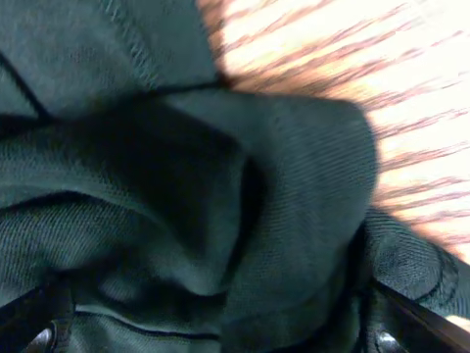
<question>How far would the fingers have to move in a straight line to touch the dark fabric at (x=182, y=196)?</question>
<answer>0.033 meters in a straight line.</answer>
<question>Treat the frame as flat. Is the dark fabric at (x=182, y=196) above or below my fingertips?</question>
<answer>The dark fabric at (x=182, y=196) appears above the fingertips in the frame.</answer>
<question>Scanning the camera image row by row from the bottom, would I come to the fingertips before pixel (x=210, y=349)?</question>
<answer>No.</answer>
